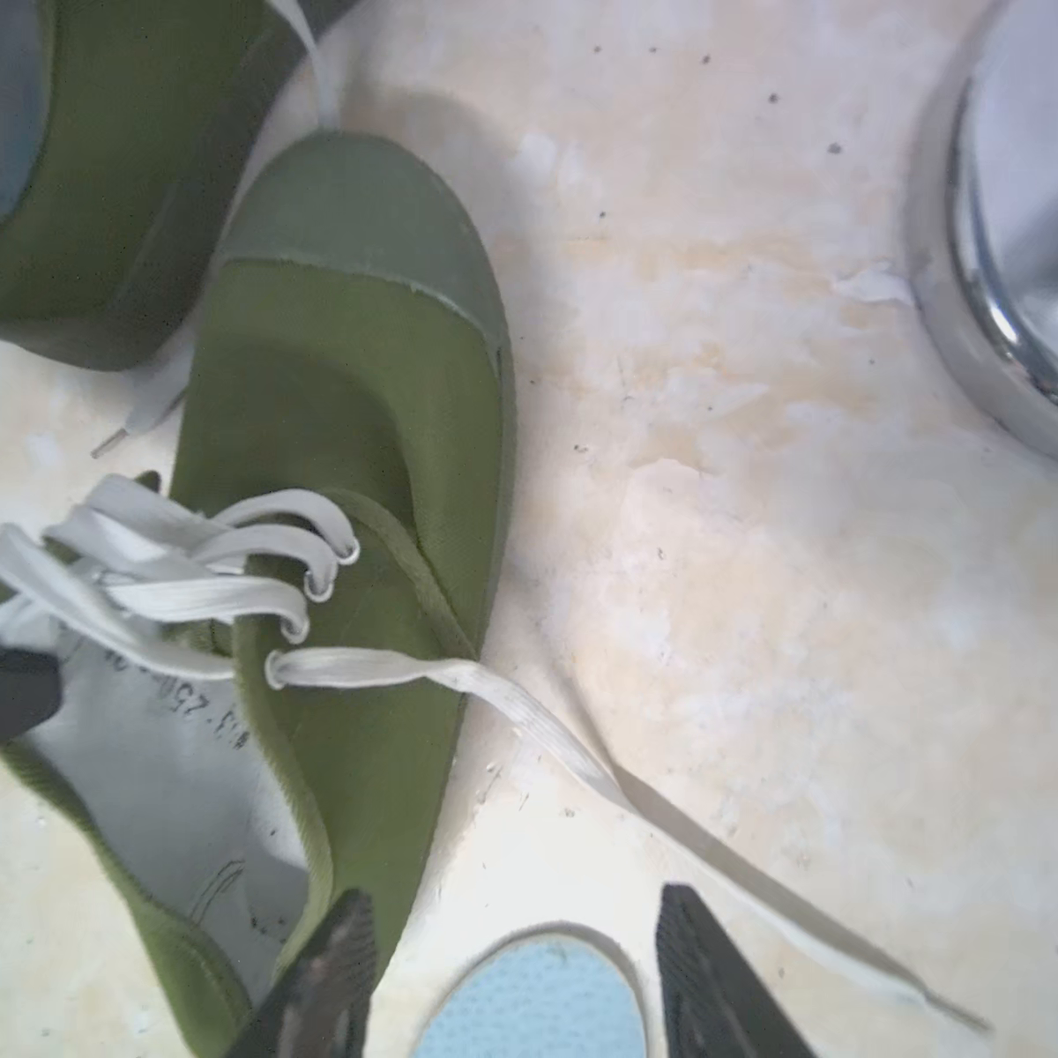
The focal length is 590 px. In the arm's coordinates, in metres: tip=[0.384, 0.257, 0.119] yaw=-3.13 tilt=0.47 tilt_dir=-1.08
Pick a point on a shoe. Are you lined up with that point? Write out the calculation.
Shoe: at (73, 236)
Where the gripper would land: (595, 701)
Error right in the image ≈ -0.145 m
Error up in the image ≈ 0.131 m
Image right, in the arm's axes = (cos(yaw), sin(yaw)) = (cos(-3.13), sin(-3.13)) = (-1.000, -0.012)
Image up, in the arm's axes = (-sin(yaw), cos(yaw)) = (0.012, -1.000)
Move = error right × image right + error up × image up = -0.145 × (-1.000, -0.012) + 0.131 × (0.012, -1.000) = (0.147, -0.129) m
New position = tip + move = (0.384, 0.257) + (0.147, -0.129) = (0.531, 0.128) m
Length of the move = √(0.147² + (-0.129)²) = 0.196 m
Lined up (within 0.02 m)? 0.196 ≥ 0.02, so no
